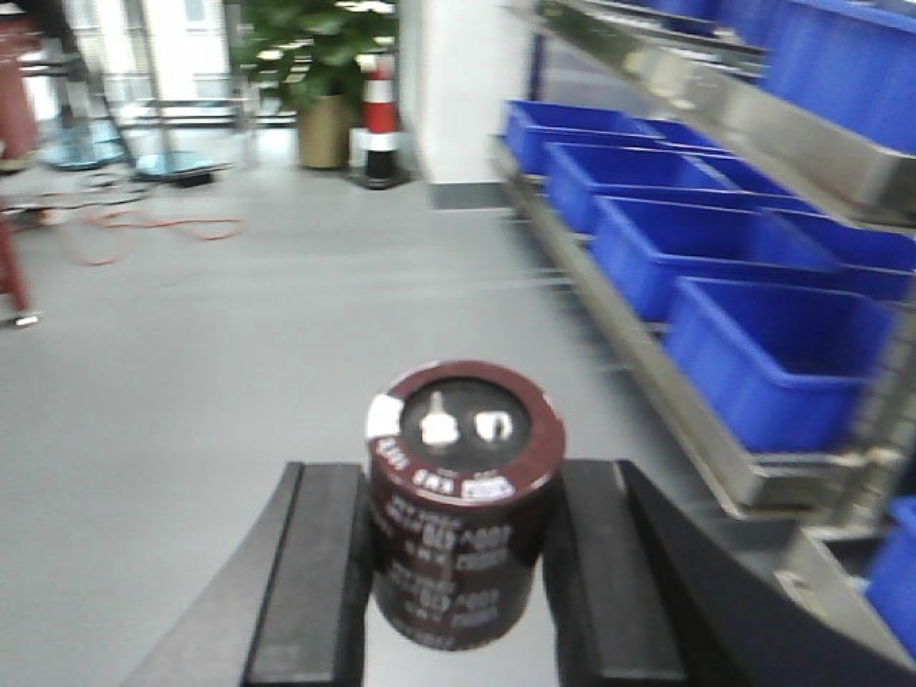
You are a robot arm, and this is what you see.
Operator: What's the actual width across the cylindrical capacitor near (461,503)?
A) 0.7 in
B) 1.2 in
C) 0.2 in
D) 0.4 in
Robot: B)
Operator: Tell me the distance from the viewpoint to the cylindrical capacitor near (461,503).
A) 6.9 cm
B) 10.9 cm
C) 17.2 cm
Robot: B)
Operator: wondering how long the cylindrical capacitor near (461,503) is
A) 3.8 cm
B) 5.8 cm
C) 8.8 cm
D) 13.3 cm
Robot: B)
